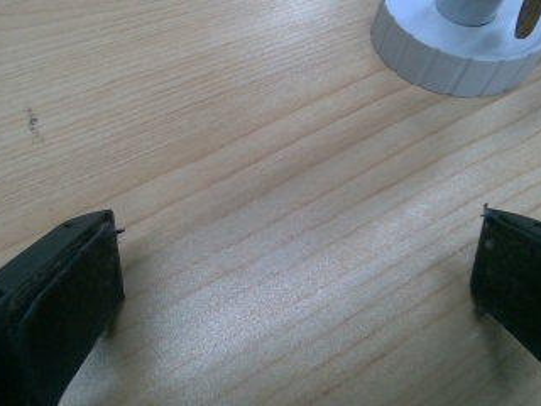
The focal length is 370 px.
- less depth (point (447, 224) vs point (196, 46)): point (447, 224)
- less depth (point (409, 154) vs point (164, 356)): point (164, 356)
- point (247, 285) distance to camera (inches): 4
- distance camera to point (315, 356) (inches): 3
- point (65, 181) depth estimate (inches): 4
